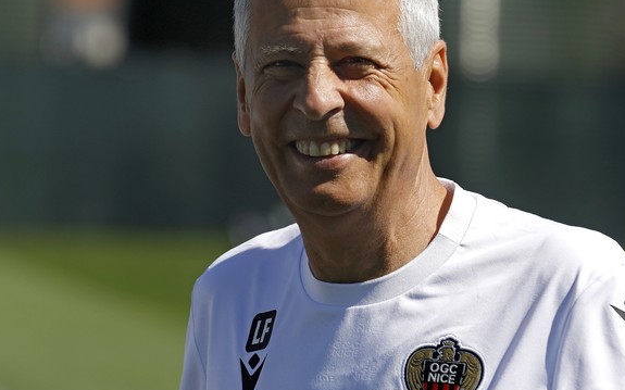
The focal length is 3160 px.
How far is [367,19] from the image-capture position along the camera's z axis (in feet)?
17.8

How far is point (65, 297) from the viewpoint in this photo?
34.7m

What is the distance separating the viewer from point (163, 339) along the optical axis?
30.0 metres

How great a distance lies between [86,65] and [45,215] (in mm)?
2288

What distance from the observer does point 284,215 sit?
146ft

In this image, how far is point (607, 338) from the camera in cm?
506

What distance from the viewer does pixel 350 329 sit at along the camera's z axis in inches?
221

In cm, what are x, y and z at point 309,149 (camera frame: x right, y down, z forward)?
(-1, -8, 554)

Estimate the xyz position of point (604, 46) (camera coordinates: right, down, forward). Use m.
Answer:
(5.58, -2.84, 60.48)

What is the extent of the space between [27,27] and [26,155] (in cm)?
967

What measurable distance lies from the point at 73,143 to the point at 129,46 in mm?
26237

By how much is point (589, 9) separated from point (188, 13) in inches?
425

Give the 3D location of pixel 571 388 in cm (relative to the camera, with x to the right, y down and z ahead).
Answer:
(41, 31, 506)

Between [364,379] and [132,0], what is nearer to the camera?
[364,379]

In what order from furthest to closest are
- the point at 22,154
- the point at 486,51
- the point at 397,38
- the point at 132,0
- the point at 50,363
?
the point at 132,0 → the point at 486,51 → the point at 22,154 → the point at 50,363 → the point at 397,38

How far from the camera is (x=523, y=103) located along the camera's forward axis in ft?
154

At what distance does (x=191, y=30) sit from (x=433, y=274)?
200ft

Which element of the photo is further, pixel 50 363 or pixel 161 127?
pixel 161 127

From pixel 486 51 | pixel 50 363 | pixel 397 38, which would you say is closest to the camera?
pixel 397 38

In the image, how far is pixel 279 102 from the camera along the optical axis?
5.54 meters

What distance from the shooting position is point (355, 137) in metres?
5.52

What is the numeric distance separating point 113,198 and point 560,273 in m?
41.0

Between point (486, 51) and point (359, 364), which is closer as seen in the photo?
point (359, 364)
